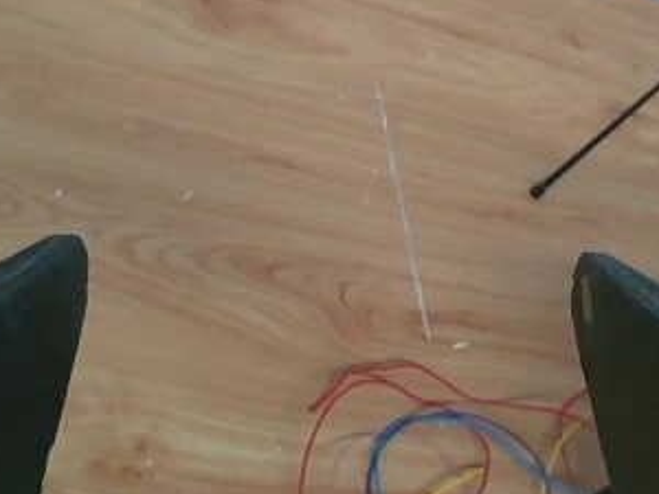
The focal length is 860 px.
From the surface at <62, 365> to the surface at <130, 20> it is 14.7 inches.
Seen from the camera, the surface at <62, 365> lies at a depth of 5.6 inches.
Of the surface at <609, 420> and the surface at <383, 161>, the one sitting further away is the surface at <383, 161>.
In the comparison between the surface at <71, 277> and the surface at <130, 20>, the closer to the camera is the surface at <71, 277>.
